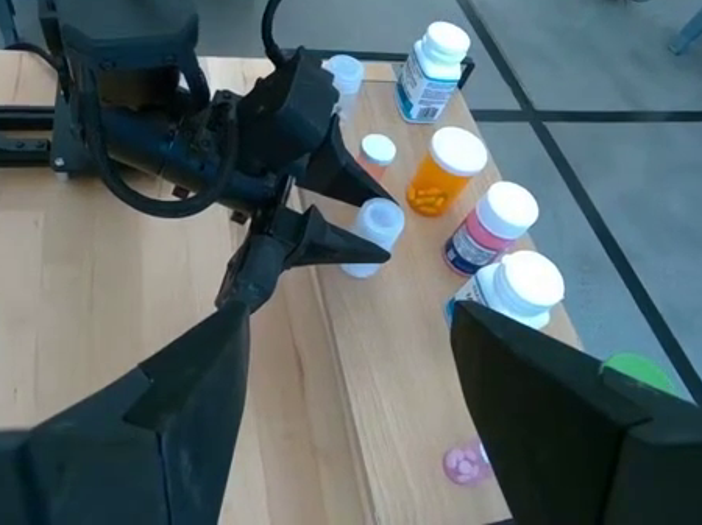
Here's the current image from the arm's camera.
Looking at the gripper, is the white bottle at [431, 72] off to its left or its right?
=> right
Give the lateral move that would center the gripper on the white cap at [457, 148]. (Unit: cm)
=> 10.7 centimeters to the right
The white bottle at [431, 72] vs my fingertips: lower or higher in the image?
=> higher
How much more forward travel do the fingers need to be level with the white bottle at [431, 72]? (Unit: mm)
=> 369 millimeters
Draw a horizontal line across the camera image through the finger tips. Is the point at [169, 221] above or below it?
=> above
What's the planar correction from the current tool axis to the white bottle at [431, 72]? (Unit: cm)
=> 10.0 centimeters to the right, 3.9 centimeters up
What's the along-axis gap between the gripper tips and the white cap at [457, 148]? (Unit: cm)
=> 29.0 centimeters
